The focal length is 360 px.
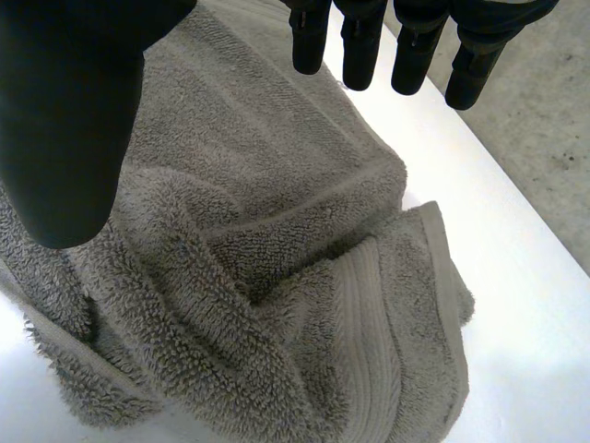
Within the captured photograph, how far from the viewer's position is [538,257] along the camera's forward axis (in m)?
0.454

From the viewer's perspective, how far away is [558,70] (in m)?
0.503

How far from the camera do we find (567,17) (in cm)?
48.6

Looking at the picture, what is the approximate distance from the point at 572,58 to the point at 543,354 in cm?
40.2

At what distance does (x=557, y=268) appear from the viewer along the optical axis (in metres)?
0.465

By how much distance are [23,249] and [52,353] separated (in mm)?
49

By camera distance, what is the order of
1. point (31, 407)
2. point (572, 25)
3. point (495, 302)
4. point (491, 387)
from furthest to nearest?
point (572, 25) > point (495, 302) > point (491, 387) > point (31, 407)

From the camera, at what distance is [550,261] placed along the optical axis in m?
0.466

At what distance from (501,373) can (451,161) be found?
287mm

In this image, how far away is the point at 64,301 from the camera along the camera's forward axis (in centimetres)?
15.9

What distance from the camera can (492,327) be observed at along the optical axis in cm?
32.5

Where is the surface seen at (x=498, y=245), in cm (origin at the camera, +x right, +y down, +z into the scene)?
(24.2, 3.1, 42.2)

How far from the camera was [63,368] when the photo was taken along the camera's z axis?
15.4 centimetres

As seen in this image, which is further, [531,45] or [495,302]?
[531,45]

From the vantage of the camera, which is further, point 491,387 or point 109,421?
point 491,387

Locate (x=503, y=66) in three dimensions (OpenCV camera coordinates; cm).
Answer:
(33.1, -23.6, 56.1)

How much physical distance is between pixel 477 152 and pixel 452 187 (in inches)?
5.83
